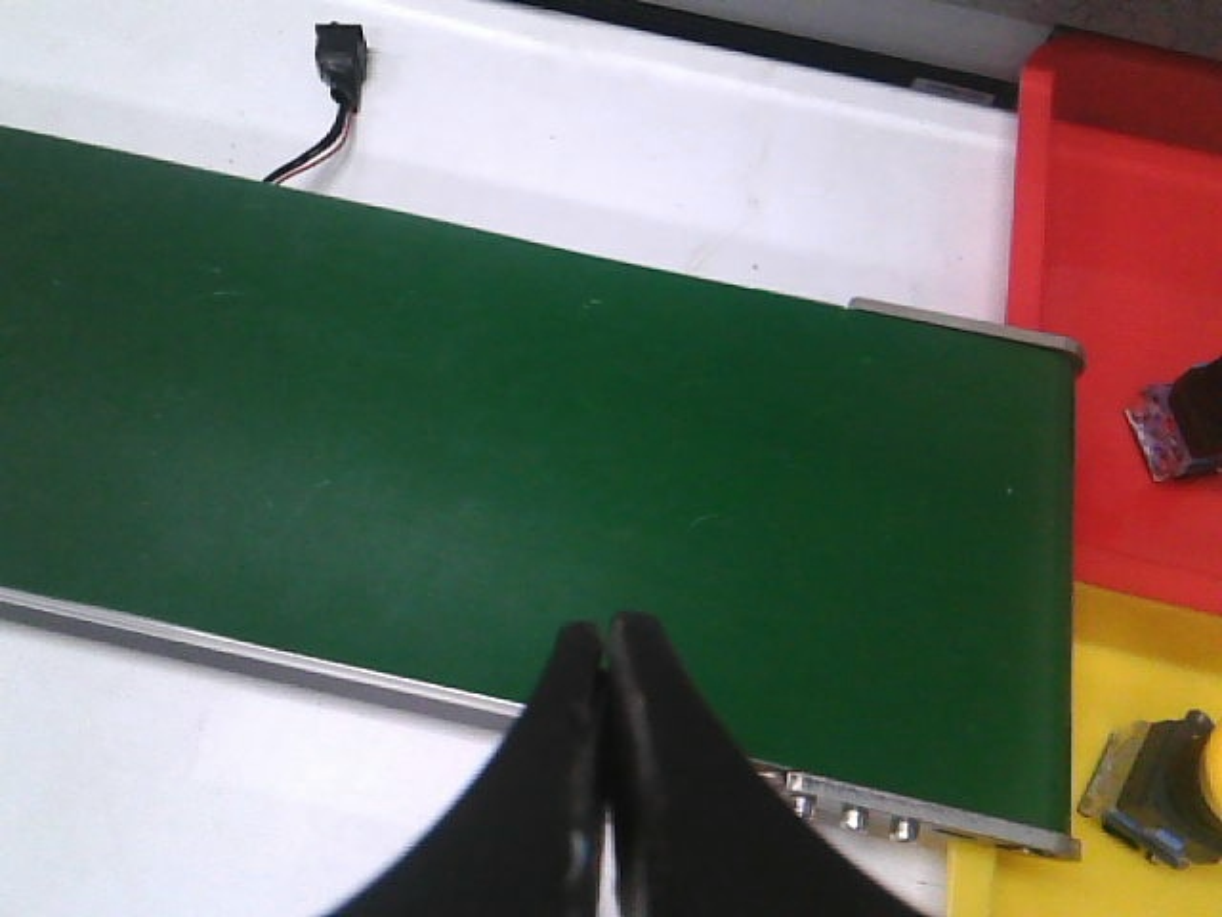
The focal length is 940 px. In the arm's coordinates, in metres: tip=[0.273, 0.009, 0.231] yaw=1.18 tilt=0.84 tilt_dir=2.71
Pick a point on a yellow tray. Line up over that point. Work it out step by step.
Yellow tray: pixel (1148, 658)
Spot straight below the gripper: (605, 822)
Gap right in the image: about 0.195 m
Gap up in the image: about 0.059 m
Image right, in the arm's axes = (cos(yaw), sin(yaw)) = (cos(1.18), sin(1.18)) = (0.381, 0.925)
Image up, in the arm's axes = (-sin(yaw), cos(yaw)) = (-0.925, 0.381)
Move = gap right * image right + gap up * image up = 0.195 * (0.381, 0.925) + 0.059 * (-0.925, 0.381) = (0.020, 0.203) m
New position = tip + move = (0.273, 0.009) + (0.020, 0.203) = (0.293, 0.212) m
Distance to move = sqrt(0.020^2 + 0.203^2) = 0.204 m
Already lined up (within 0.02 m)? 0.204 >= 0.02, so no
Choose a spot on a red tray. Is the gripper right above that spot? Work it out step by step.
Red tray: pixel (1117, 199)
Spot straight below the gripper: (605, 822)
Gap right in the image: about 0.233 m
Gap up in the image: about 0.261 m
Image right, in the arm's axes = (cos(yaw), sin(yaw)) = (cos(1.18), sin(1.18)) = (0.381, 0.925)
Image up, in the arm's axes = (-sin(yaw), cos(yaw)) = (-0.925, 0.381)
Move = gap right * image right + gap up * image up = 0.233 * (0.381, 0.925) + 0.261 * (-0.925, 0.381) = (-0.153, 0.315) m
New position = tip + move = (0.273, 0.009) + (-0.153, 0.315) = (0.120, 0.324) m
Distance to move = sqrt((-0.153)^2 + 0.315^2) = 0.350 m
Lined up (within 0.02 m)? 0.350 >= 0.02, so no
